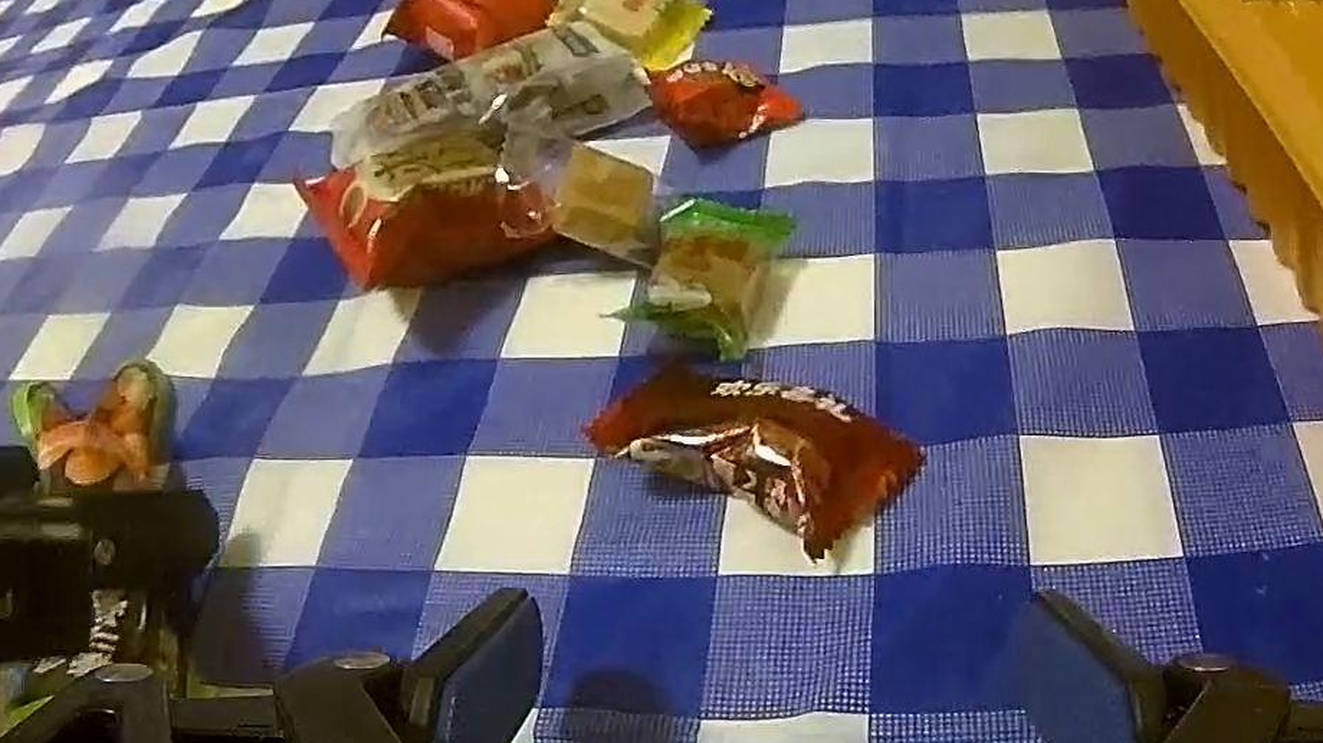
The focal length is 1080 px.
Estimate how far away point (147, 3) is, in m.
0.441
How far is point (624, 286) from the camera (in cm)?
24.8
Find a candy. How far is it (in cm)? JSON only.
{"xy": [816, 463], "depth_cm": 18.9}
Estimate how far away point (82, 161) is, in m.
0.340
